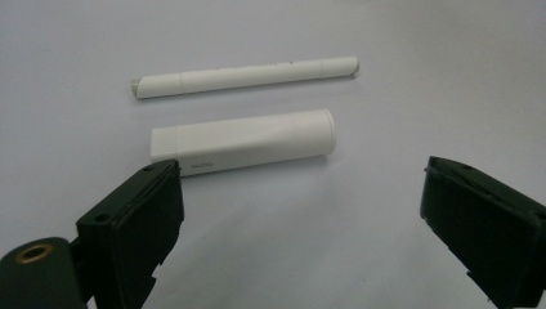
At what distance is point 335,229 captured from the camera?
129 millimetres

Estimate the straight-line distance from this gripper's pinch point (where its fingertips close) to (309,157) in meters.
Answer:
0.041

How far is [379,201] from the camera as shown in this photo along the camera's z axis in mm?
139

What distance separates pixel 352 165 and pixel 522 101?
14.3 centimetres

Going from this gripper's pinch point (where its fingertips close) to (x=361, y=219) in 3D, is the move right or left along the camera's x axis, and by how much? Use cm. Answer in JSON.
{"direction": "right", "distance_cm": 3.2}

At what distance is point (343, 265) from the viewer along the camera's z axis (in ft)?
0.393

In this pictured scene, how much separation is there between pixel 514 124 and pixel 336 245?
15.0cm

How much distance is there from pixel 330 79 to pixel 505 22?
19.8 centimetres

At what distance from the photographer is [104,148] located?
147 mm

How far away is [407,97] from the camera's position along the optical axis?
186 millimetres

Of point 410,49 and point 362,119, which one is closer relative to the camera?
point 362,119

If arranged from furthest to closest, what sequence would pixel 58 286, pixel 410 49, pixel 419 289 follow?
pixel 410 49 > pixel 419 289 > pixel 58 286

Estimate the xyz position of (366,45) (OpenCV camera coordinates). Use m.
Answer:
(0.074, -0.085, 0.218)

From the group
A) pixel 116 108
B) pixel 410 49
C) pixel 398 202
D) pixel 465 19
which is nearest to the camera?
pixel 398 202

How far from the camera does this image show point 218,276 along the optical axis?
0.375 feet

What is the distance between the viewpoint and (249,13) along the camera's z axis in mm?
233

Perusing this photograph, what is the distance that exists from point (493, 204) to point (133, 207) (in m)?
0.084

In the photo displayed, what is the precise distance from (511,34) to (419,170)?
0.195 m

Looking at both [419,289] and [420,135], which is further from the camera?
[420,135]

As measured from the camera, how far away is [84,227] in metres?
0.059

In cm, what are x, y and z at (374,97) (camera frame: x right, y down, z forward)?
(6.7, -3.7, 18.3)

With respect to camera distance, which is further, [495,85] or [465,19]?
[465,19]

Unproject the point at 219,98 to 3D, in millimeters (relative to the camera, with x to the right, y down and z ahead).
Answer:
(-33, -34, 174)

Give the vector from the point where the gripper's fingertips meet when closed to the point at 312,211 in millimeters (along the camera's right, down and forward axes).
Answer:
(9, 21, 21)

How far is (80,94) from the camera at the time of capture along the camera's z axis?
0.168 m

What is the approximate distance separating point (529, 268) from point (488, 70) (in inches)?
8.14

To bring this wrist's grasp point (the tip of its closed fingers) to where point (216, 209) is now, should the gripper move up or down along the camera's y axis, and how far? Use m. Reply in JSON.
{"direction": "down", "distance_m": 0.019}
